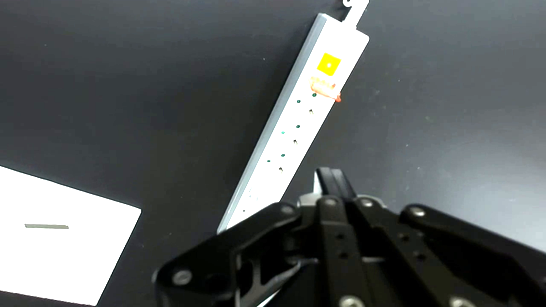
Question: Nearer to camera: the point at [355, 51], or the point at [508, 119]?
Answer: the point at [355, 51]

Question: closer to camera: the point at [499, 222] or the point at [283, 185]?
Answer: the point at [283, 185]

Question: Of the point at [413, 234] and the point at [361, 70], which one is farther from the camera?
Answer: the point at [361, 70]

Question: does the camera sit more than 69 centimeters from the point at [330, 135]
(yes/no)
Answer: no

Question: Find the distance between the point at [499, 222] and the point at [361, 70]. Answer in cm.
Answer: 41.5 centimeters

